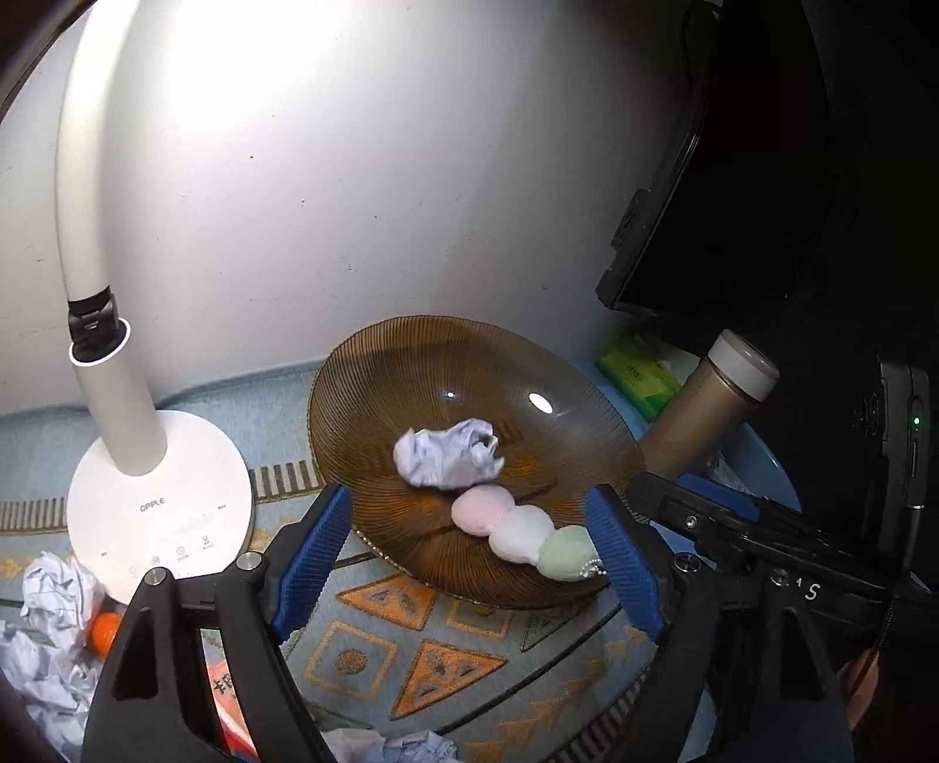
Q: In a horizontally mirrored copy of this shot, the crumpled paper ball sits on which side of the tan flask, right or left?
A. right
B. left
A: A. right
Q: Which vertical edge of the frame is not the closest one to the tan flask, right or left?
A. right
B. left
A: B. left
